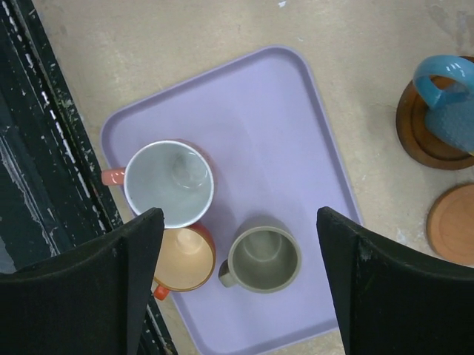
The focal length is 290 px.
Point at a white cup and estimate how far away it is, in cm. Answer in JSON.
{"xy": [168, 175], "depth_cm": 29.1}
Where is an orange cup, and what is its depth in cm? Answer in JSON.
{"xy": [187, 259], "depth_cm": 28.4}
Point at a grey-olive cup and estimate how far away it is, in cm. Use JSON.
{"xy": [262, 262], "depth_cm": 31.0}
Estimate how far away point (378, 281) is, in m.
0.082
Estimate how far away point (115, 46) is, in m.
0.288
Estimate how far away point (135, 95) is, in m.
0.296
